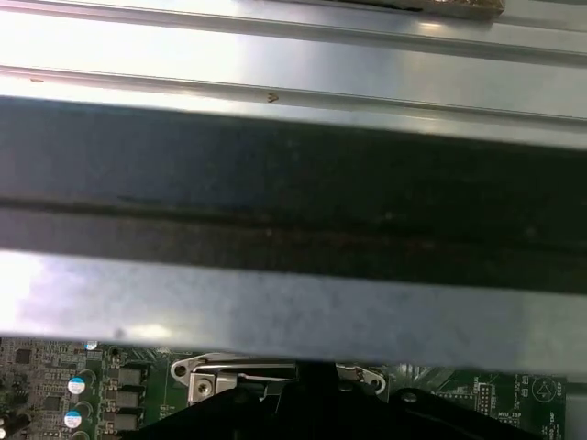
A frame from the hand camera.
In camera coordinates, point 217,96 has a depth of 20.9 cm.
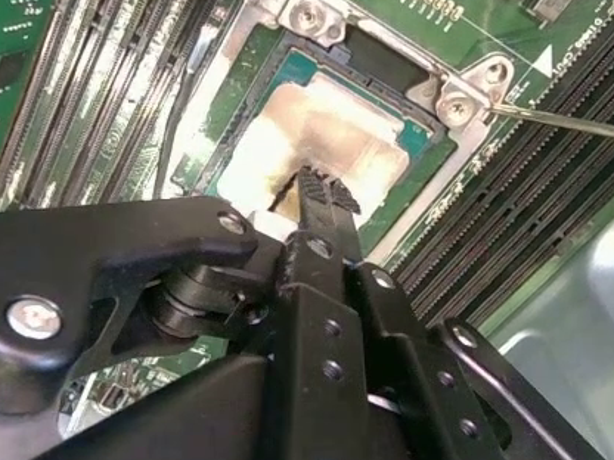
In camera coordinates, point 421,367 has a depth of 9.5 cm.
